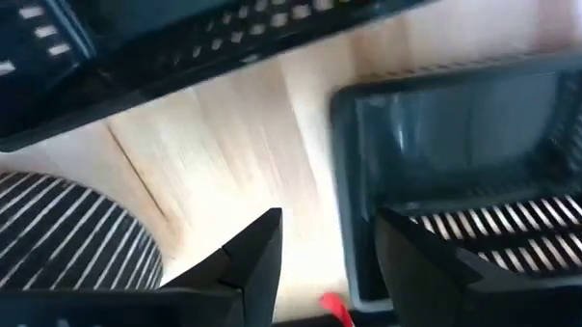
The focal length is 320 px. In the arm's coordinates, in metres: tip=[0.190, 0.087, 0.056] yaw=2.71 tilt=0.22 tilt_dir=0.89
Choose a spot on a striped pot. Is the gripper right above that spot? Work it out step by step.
Striped pot: at (66, 252)
Spot straight below the gripper: (333, 141)
Offset right in the image ≈ -0.126 m
Offset up in the image ≈ -0.038 m
Image right, in the arm's axes = (cos(yaw), sin(yaw)) = (cos(2.71), sin(2.71)) = (-0.908, 0.418)
Image up, in the arm's axes = (-sin(yaw), cos(yaw)) = (-0.418, -0.908)
Move = offset right × image right + offset up × image up = -0.126 × (-0.908, 0.418) + (-0.038) × (-0.418, -0.908) = (0.130, -0.018) m
New position = tip + move = (0.190, 0.087) + (0.130, -0.018) = (0.320, 0.069) m
Distance to move = √(0.130² + (-0.018)²) = 0.131 m
Lined up (within 0.02 m)? 0.131 ≥ 0.02, so no
